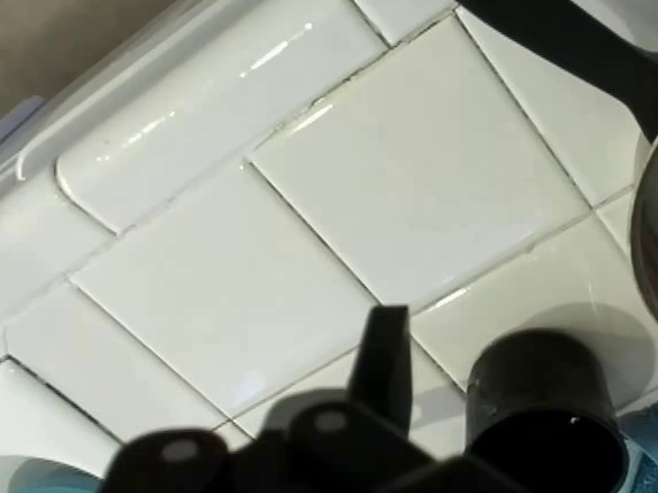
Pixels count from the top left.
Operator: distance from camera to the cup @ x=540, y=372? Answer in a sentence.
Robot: The depth of the cup @ x=540, y=372 is 37.4 centimeters.
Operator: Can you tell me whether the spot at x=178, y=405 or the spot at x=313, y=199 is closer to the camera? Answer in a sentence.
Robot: In the comparison between the spot at x=178, y=405 and the spot at x=313, y=199, the closer to the camera is the spot at x=313, y=199.
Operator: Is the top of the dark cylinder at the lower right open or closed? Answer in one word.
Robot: Open
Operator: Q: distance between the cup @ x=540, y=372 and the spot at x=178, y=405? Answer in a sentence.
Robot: Taking depth into account, the cup @ x=540, y=372 and the spot at x=178, y=405 are 19.2 centimeters apart.
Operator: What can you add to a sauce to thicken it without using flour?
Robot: Cornstarch mixed with cold water
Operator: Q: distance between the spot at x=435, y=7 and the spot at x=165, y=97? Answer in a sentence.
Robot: distance from the spot at x=435, y=7 to the spot at x=165, y=97 is roughly 11.9 centimeters
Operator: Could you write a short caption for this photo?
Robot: A black gripper reaches over a white tiled surface with a dark cylindrical object nearby.
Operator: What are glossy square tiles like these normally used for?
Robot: They are normally used to cover walls, floors or counters with a surface that is easy to wipe clean.
